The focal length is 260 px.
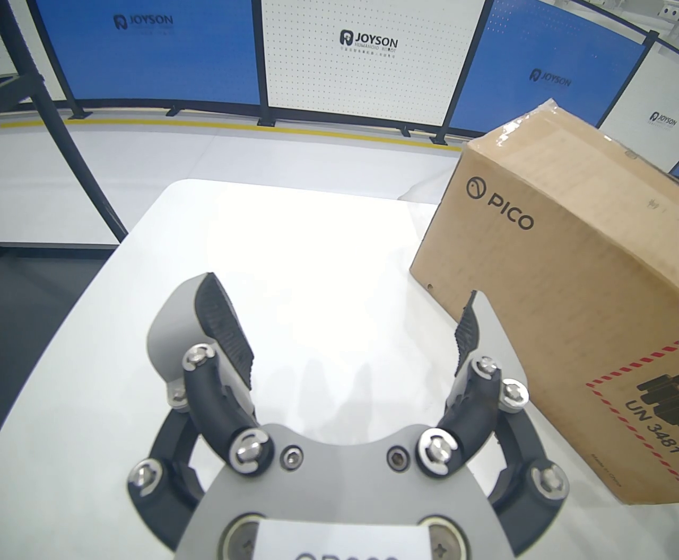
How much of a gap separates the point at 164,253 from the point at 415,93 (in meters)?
2.35

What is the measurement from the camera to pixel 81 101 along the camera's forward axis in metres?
1.74

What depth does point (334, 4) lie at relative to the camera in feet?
4.95

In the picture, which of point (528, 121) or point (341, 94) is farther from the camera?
point (341, 94)

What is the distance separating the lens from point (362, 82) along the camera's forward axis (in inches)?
74.06

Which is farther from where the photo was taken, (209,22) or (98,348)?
(209,22)

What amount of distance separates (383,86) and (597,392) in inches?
92.67

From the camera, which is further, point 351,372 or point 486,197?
point 351,372

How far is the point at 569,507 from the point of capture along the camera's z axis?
0.18 metres

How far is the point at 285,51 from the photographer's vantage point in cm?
168.8

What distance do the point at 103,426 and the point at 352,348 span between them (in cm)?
21.9

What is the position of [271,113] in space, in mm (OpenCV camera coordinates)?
(-607, -1343, 1994)

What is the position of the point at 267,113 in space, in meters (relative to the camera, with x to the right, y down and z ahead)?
(-0.633, -1.335, 1.980)

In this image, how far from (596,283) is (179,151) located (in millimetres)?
2102

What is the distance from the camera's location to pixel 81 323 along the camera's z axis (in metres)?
0.24

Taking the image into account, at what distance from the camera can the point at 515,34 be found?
166.0 cm

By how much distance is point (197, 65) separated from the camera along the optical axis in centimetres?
168.9

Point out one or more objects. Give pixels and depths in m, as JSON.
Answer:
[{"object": "box", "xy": [556, 297], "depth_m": 0.188}]
